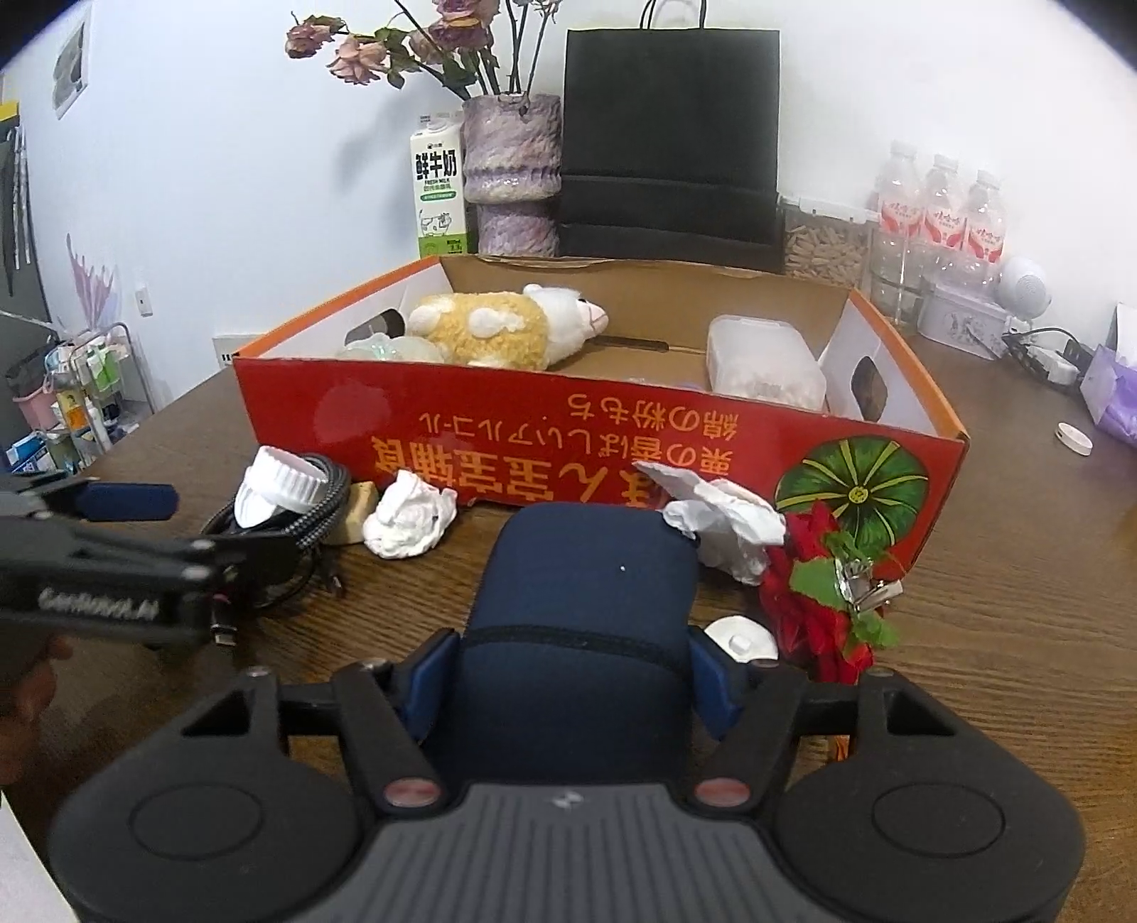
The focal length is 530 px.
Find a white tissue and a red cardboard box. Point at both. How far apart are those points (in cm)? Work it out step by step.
White tissue: at (412, 514), depth ≈ 20.7 cm
Red cardboard box: at (491, 434), depth ≈ 20.2 cm
Offset across the image ≈ 4.5 cm
Depth offset = 20.7 − 20.2 = 0.5 cm
Distance = √(offset across the image² + depth offset²) = √(4.5² + 0.5²) = 4.5 cm
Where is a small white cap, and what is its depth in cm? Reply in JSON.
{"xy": [278, 478], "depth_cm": 19.9}
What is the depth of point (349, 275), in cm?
85.0
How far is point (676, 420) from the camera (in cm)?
17.6
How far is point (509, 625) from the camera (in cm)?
12.9
